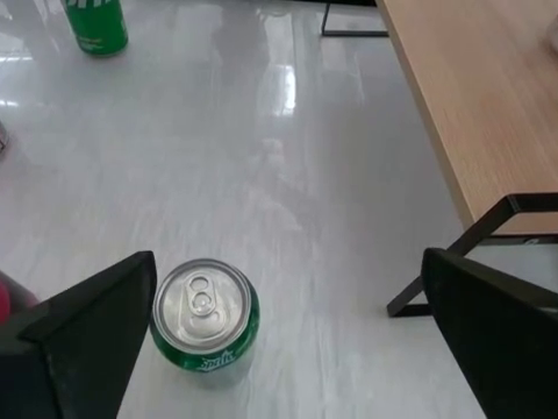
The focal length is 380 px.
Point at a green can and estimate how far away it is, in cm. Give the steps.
Pixel: (107, 18)
Endpoints: (74, 30), (124, 19)
Size in the image = √((124 - 74)² + (30 - 19)²) = 51 px
Physical size ≈ 6.2 cm
Distance = focal length × physical size / size in the image = 380 × 6.2 / 51 = 46.2 cm
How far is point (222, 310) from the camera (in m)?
0.21
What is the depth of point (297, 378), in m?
0.31
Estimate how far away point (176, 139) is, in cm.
43.4
